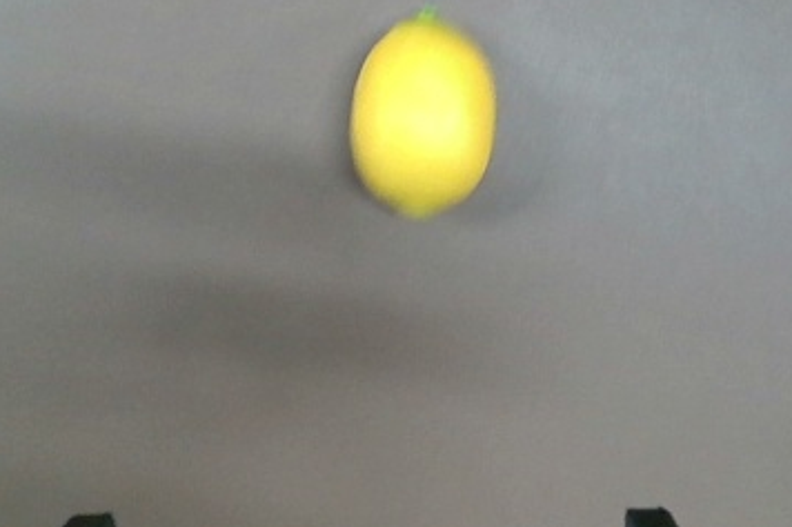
Not the length, the width: how wide is the small oval yellow lemon at (421, 105) (m)?
Something like 0.059 m.
How far does the small oval yellow lemon at (421, 105) extend at its longest (m)?
around 0.085 m
How far from the camera would you say the small oval yellow lemon at (421, 105) is (m)?
The small oval yellow lemon at (421, 105) sits about 0.345 m away.
